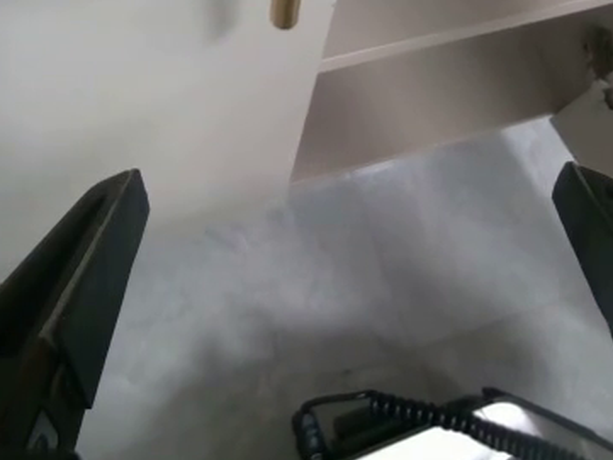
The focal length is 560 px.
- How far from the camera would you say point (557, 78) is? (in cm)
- Looks like 68.8 cm.
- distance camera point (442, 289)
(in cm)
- Point (442, 289) sits about 75.7 cm away.
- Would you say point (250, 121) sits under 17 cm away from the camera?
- No
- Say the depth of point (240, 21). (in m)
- 0.250 m or so.
